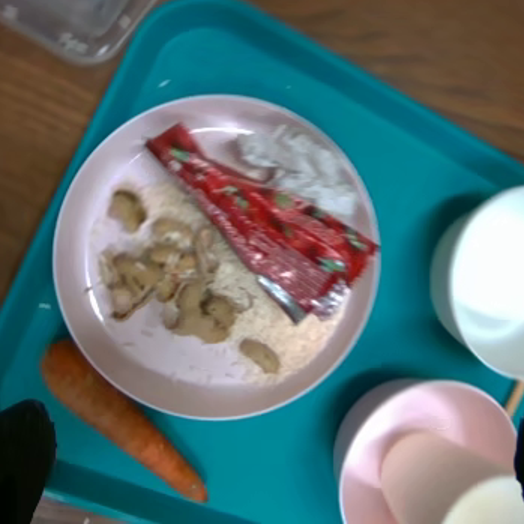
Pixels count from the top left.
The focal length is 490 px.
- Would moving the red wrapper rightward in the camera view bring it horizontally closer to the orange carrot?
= no
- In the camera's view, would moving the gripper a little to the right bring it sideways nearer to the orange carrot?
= no
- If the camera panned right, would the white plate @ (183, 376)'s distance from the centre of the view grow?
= yes
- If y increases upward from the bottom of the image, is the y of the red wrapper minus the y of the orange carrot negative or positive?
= positive
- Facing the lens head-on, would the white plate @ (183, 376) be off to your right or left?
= right
